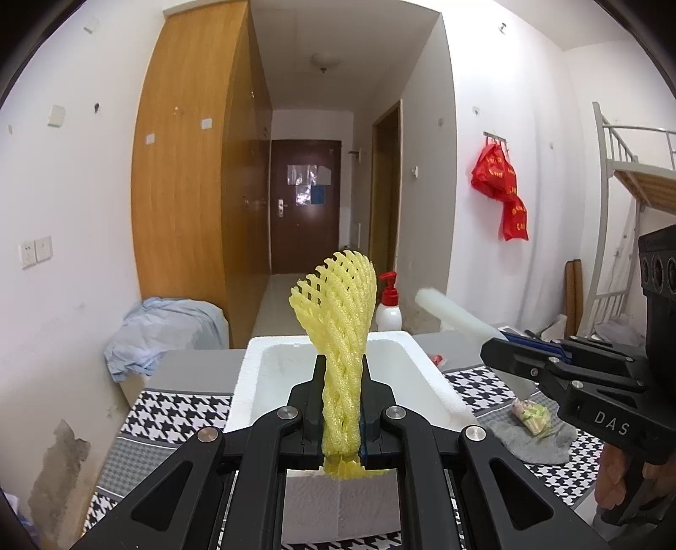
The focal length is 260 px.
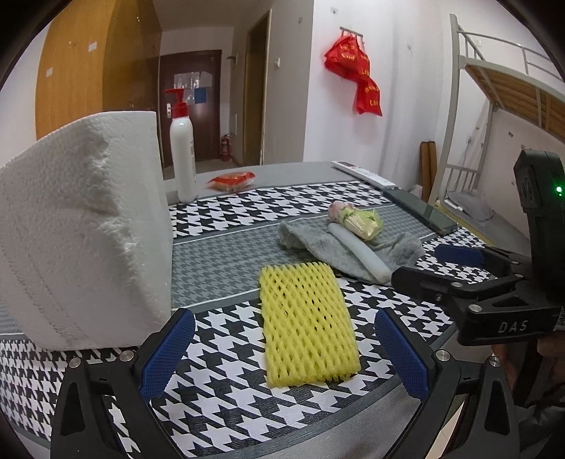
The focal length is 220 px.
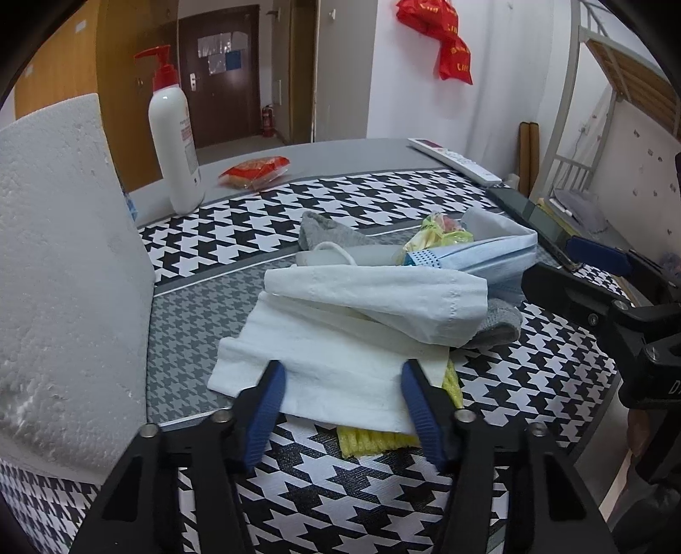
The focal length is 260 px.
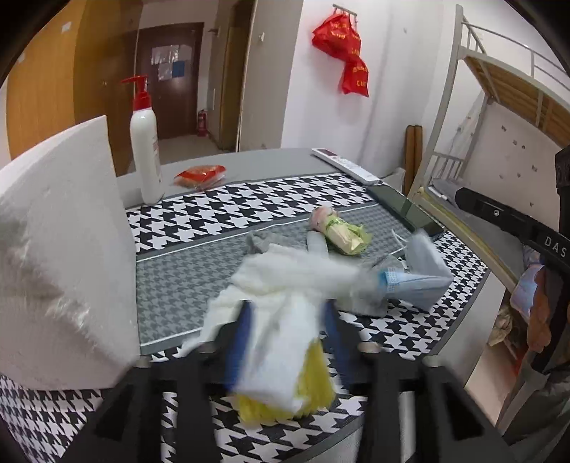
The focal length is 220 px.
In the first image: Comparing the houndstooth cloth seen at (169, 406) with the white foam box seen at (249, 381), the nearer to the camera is the white foam box.
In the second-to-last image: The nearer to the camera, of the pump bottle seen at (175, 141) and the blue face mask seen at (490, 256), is the blue face mask.
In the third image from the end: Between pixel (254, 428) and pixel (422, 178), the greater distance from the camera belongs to pixel (422, 178).
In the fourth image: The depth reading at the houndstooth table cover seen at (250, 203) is 323 mm.
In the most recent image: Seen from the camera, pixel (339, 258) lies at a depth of 241 mm.
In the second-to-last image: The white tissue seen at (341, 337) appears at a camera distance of 138 mm.
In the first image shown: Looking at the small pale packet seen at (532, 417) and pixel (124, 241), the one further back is pixel (124, 241).
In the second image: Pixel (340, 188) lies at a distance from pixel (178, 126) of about 325 mm.
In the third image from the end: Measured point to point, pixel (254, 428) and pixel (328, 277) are 142 mm apart.
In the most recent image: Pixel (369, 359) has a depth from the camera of 65 mm.
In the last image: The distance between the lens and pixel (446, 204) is 1134 mm.
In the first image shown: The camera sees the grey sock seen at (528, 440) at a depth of 269 mm.
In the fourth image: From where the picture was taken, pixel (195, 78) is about 2686 mm away.
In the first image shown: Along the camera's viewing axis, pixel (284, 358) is 269 mm out.
